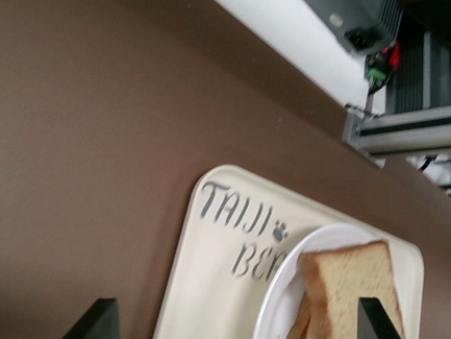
How far are you from the white plate near (285, 291)? Measure from the fingertips.
1) 226mm
2) 145mm
3) 94mm
4) 352mm
1)
